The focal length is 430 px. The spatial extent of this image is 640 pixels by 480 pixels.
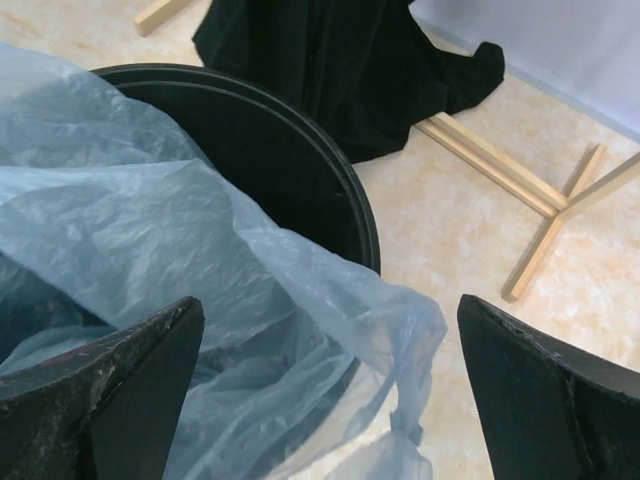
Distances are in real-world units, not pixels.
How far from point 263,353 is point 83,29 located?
0.566m

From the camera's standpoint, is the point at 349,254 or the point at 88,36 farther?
the point at 88,36

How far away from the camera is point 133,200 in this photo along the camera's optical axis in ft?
0.715

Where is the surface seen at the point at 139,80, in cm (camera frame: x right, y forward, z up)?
(-10.7, 26.2, 9.5)

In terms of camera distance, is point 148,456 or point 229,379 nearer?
point 148,456

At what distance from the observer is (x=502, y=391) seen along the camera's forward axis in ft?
0.350

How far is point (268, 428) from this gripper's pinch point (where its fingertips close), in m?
0.083

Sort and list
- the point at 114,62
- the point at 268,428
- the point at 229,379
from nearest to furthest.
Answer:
the point at 268,428, the point at 229,379, the point at 114,62

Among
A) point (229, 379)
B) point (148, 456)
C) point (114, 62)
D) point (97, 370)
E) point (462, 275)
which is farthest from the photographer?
point (114, 62)

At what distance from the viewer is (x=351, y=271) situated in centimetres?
19.5

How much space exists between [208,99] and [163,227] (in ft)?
0.303

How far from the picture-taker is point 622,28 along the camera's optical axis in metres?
0.532

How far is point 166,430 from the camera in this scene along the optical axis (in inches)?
4.62

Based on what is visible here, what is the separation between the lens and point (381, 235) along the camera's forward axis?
527 mm

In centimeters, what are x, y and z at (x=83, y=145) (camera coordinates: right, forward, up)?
(-13.1, 24.5, 5.2)

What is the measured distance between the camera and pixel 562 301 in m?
0.517

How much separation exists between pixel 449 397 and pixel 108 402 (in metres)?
0.445

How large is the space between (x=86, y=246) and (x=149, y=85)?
0.107 metres

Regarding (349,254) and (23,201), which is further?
(349,254)

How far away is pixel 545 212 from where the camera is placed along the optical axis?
1.784 feet

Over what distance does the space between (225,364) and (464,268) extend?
356 millimetres

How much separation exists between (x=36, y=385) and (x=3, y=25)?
70.3 cm

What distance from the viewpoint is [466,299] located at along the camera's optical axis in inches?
5.55

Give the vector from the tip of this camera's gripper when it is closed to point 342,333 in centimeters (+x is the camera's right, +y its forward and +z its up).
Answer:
(0.7, 4.4, -2.0)

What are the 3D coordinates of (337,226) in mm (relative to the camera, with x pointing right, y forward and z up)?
(11, 267, 8)

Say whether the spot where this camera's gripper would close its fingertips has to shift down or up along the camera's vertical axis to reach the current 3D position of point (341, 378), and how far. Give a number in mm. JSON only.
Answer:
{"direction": "down", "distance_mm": 44}

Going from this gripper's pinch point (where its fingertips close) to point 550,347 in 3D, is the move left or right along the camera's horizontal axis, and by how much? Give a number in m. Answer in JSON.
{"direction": "right", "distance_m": 0.048}
